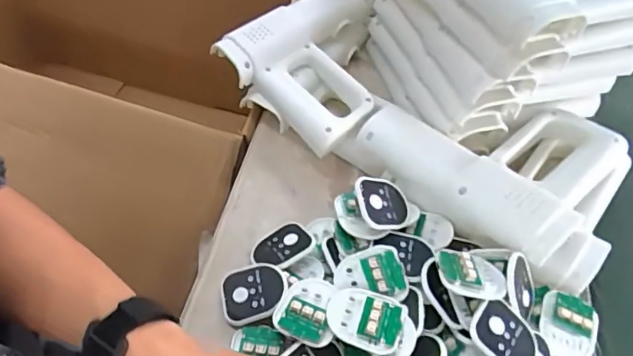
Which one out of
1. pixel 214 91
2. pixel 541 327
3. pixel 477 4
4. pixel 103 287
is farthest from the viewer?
pixel 214 91

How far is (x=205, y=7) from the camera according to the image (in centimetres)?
105.8

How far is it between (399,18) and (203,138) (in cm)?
25.4

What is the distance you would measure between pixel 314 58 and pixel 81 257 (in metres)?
0.336

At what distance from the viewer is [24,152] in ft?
1.880

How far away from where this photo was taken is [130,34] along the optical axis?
1.157m

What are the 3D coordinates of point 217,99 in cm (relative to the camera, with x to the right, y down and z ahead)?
(-23.0, -18.0, 117.8)

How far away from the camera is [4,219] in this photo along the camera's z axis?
14.22 inches

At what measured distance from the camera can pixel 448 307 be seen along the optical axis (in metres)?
0.419

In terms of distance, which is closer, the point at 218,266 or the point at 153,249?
the point at 218,266

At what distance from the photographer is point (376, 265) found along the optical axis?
0.423 meters

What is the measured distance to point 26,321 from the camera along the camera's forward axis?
35.3 centimetres

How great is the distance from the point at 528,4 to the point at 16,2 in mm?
1089

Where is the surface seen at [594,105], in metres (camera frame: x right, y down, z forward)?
(0.292, -0.075, 0.578)

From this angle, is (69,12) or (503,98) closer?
(503,98)

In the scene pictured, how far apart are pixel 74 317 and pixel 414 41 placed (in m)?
0.426

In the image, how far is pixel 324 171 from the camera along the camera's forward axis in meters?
0.544

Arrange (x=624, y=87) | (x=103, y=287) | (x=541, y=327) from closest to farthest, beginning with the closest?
(x=103, y=287), (x=541, y=327), (x=624, y=87)

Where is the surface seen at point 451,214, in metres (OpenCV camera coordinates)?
(0.124, 0.034, 0.488)

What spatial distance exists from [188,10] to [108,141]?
59.9 centimetres

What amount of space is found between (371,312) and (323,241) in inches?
4.09

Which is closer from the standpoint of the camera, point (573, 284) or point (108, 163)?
point (573, 284)

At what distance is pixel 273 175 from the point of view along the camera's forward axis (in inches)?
21.09
